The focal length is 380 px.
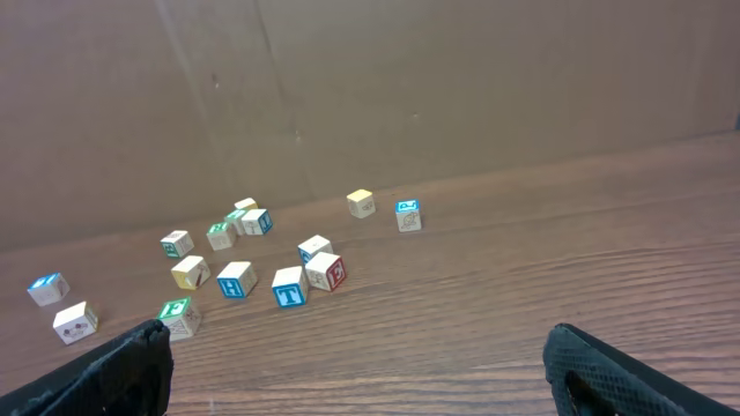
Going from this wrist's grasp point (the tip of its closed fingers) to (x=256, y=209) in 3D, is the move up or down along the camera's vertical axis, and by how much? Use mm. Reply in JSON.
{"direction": "up", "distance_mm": 30}

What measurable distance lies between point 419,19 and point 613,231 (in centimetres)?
36.7

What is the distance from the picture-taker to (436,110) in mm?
576

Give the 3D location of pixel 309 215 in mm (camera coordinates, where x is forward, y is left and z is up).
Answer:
(607, 93, -14)

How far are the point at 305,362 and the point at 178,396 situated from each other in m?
0.115

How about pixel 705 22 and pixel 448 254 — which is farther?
pixel 705 22

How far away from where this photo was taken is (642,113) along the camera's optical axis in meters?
0.560

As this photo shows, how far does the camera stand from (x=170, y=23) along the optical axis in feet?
1.788

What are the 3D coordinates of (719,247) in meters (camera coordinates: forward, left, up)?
(0.351, -0.333, -0.039)

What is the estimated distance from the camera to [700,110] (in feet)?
1.814

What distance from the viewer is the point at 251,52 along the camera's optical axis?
55.6 centimetres

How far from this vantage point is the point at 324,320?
375mm

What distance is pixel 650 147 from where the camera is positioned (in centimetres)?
57.1

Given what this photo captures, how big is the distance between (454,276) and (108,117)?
0.615m

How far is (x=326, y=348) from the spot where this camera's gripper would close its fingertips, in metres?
0.268

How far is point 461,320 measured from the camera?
1.107ft

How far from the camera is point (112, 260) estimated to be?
60.8 centimetres

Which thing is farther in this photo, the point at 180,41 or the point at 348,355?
the point at 180,41

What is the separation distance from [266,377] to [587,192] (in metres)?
0.446

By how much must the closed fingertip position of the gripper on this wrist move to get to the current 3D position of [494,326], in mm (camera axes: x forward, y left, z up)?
(229, -111, -69)

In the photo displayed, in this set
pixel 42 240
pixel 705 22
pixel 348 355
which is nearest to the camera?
pixel 348 355

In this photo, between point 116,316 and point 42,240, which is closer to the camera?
point 116,316

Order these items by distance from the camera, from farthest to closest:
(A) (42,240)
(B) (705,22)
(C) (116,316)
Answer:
(A) (42,240)
(B) (705,22)
(C) (116,316)

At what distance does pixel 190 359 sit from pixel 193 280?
132 millimetres

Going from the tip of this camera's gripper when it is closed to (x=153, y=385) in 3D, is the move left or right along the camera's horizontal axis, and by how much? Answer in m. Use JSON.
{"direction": "left", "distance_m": 0.048}

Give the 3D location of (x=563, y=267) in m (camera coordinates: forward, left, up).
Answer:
(0.372, -0.196, -0.061)

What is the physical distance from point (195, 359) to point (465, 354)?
10.04 inches
